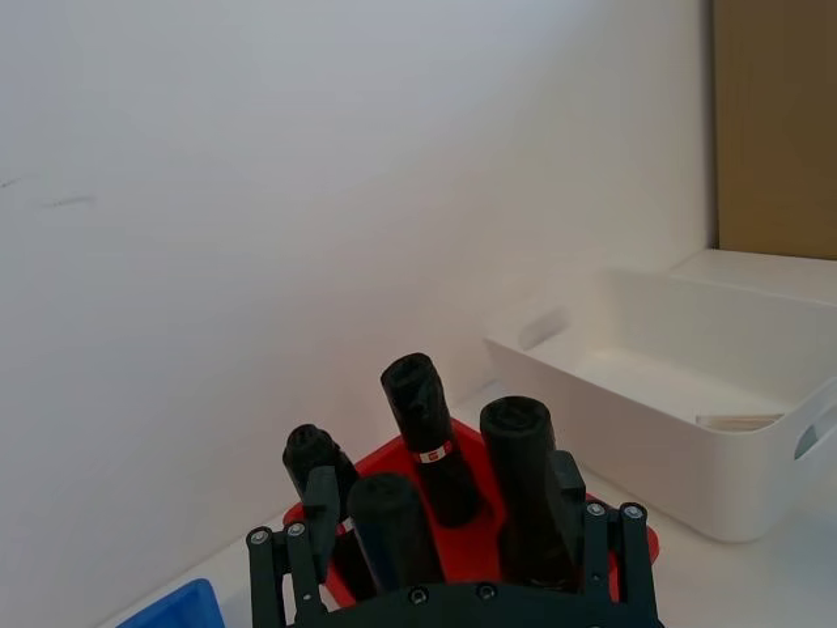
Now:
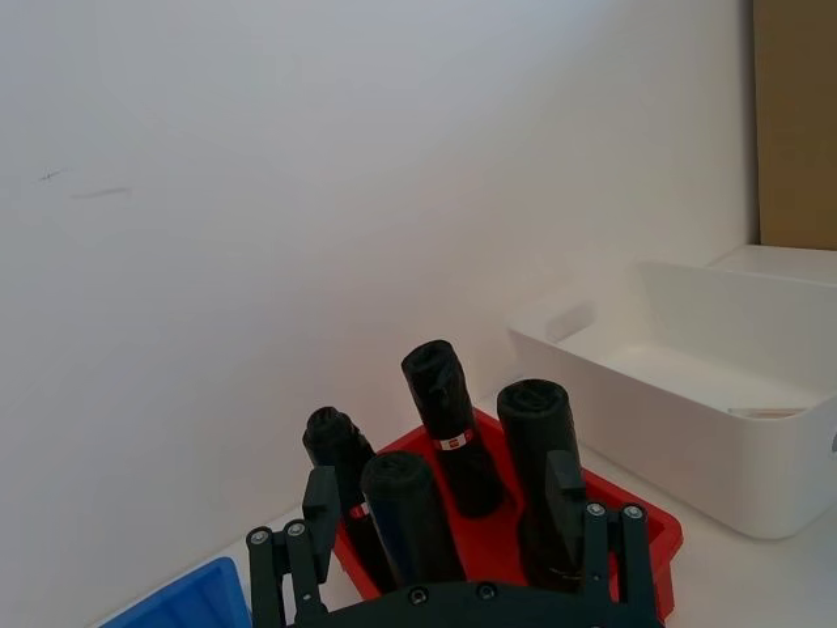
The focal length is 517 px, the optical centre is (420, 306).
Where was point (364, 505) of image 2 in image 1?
[346, 522]
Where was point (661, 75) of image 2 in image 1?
[628, 85]
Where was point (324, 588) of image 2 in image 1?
hidden
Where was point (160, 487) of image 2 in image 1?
[129, 506]
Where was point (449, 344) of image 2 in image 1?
[427, 358]
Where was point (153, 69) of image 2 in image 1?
[119, 74]
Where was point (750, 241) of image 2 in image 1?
[709, 245]
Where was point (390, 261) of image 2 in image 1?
[365, 270]
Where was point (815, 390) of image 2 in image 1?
[775, 395]
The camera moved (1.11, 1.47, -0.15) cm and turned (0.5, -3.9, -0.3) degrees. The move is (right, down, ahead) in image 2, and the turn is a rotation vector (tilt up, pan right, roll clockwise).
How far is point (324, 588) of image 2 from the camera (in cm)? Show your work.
Match in image 1: hidden, so can't triangulate
Depth by eye: about 42.9 cm
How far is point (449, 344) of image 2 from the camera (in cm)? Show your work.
Match in image 1: (427, 358)
Lens distortion: small
With the camera's turn undone = (427, 358) rotated by (-0.5, 3.9, 0.3) degrees = (462, 363)
Disparity in y = 363 - 344 = 19 px
Pixels from centre = 363 - 306 = 57 px
Depth = (focal length * move down - pixels from centre * move ahead) / disparity = (517 * 1.47 - 57 * (-0.15)) / 19 = (759.99 - (-8.55)) / 19 = 768.54 / 19 = 40.4 cm
